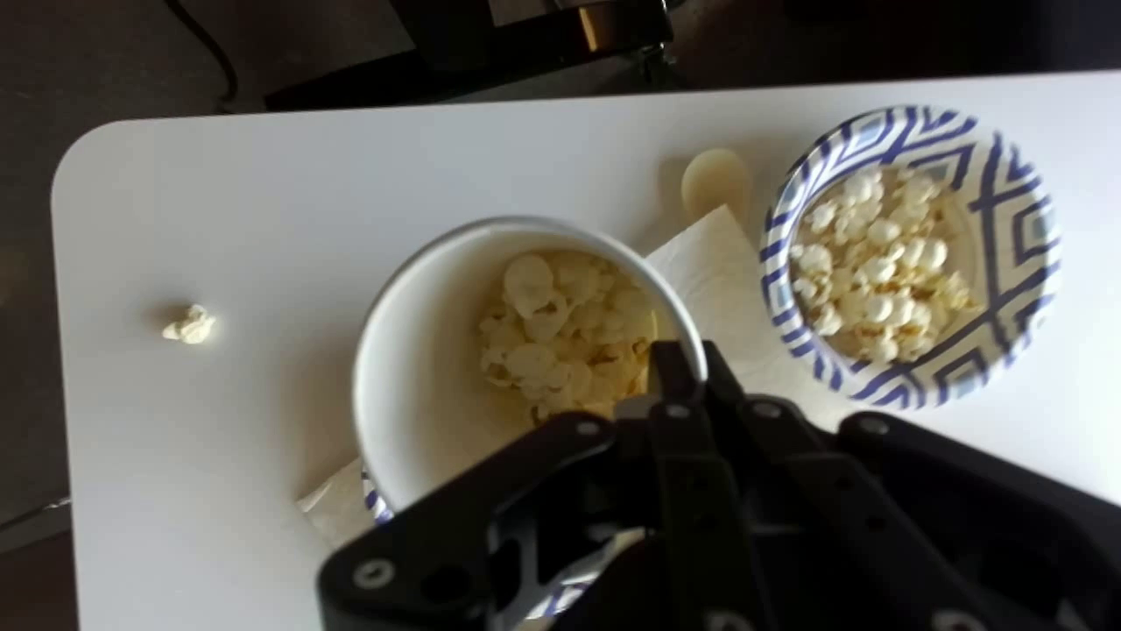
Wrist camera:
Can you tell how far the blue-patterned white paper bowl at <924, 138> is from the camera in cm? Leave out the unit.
32.6

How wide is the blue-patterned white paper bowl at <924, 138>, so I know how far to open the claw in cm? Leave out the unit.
14.8

